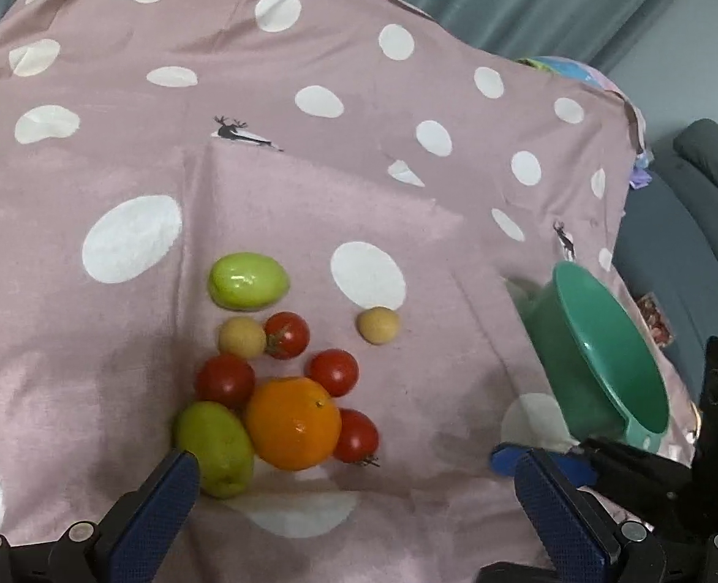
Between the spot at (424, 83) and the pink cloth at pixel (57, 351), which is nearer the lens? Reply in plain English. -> Should be the pink cloth at pixel (57, 351).
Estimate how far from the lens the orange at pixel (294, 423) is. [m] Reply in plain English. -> That's 0.15 meters.
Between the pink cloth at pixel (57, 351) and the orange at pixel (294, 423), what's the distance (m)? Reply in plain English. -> 0.12 meters or so.
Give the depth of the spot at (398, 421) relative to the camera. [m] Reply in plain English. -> Around 0.23 meters.
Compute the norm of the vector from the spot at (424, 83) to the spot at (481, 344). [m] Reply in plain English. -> About 0.48 meters apart.
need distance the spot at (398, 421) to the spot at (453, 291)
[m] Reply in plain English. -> Somewhere around 0.14 meters.
